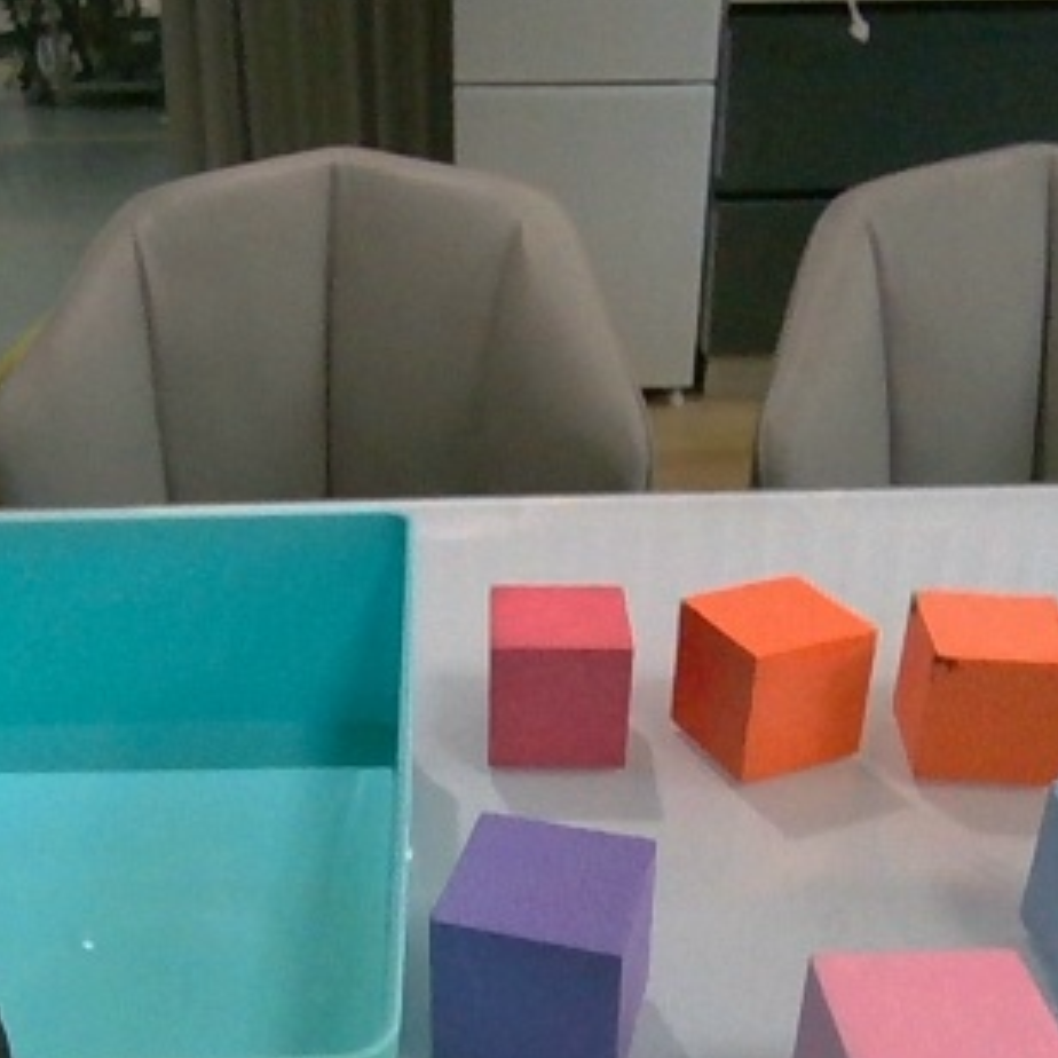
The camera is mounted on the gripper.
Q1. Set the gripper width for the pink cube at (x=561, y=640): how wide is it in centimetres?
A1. ~5.6 cm

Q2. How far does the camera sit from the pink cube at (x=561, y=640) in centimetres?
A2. ~55.8 cm

